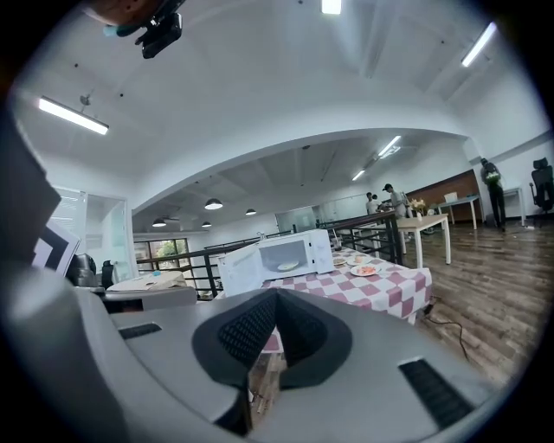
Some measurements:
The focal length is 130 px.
depth of the point at (x=368, y=171) (m): 4.3
real distance the point at (x=363, y=203) to the point at (x=238, y=161) (m): 4.7
larger camera distance the plate at (x=286, y=266) or the point at (x=238, y=161): point at (x=238, y=161)
